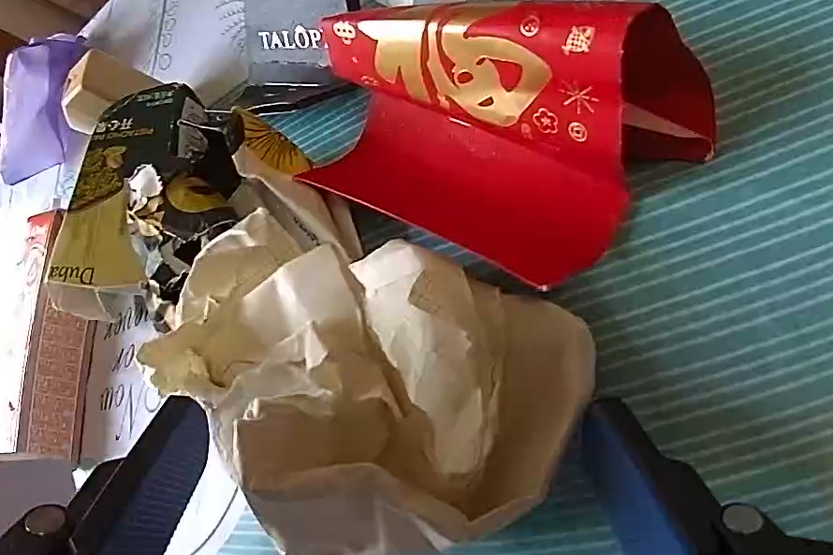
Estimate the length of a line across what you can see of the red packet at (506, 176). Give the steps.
Real span ≈ 6.0 cm
Edges: (504, 3), (508, 271)
Apparent span = √((508 - 504)² + (271 - 3)²) = 268 px
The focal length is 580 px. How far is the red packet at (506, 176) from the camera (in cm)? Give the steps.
Depth = focal length · real span / apparent span = 580 · 6.0 / 268 = 13.0 cm
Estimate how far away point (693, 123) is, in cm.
12.2
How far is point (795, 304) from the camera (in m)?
0.107
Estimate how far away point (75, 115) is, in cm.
24.7
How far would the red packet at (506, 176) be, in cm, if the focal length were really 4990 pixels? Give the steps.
Depth = focal length · real span / apparent span = 4990 · 6.0 / 268 = 111.7 cm
